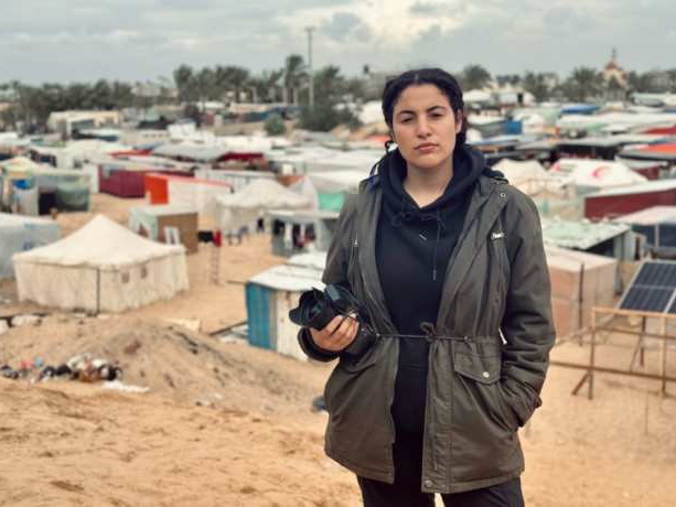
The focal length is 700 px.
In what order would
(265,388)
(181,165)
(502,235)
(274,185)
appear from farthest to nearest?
(181,165), (274,185), (265,388), (502,235)

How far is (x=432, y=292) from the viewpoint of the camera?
6.99ft

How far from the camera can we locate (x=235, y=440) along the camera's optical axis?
657 centimetres

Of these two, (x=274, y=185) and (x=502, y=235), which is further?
(x=274, y=185)

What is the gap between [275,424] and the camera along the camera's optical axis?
25.2 ft

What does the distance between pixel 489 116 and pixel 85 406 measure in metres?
68.0

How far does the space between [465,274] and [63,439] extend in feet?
15.8

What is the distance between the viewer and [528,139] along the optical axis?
4632cm

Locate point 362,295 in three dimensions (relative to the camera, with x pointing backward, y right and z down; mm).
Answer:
(-2217, 77, 135)

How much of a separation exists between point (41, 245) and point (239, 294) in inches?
264

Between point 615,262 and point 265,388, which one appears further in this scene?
point 615,262

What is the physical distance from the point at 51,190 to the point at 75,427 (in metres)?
28.0

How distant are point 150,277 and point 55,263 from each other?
92.9 inches

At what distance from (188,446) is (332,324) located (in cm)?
443

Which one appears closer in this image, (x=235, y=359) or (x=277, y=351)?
(x=235, y=359)

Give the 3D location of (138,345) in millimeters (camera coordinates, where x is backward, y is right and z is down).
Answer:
(-10170, -2915, 1345)

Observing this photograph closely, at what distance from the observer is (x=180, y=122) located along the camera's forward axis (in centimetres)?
6986

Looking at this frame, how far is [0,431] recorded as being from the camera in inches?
224

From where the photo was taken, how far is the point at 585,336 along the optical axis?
14020 mm

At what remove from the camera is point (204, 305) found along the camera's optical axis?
18091 millimetres

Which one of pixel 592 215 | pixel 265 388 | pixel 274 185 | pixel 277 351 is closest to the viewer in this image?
pixel 265 388

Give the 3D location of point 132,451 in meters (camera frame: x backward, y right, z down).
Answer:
(-5.66, -1.67, 1.61)

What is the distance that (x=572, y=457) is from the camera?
28.7ft
